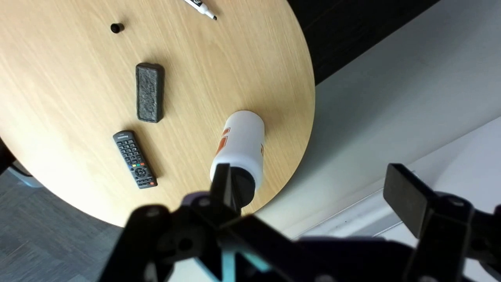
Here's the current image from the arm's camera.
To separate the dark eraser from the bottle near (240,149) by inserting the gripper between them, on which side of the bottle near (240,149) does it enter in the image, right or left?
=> Left
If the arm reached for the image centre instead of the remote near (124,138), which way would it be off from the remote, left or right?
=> Right
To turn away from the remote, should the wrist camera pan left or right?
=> Right
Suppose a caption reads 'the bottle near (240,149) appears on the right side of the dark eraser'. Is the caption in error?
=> No
